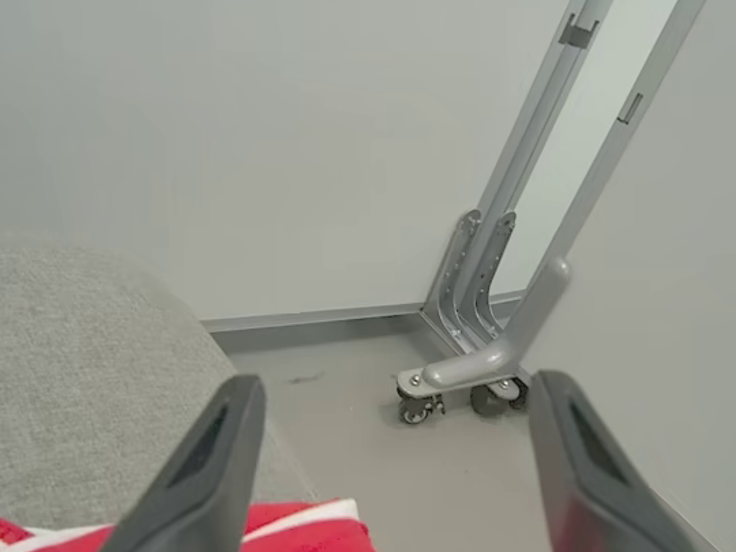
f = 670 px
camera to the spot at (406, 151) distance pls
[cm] 74.2 centimeters
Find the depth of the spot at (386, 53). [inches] 26.2 inches
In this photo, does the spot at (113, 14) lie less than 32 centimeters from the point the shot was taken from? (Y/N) N
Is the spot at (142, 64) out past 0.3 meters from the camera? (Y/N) Y
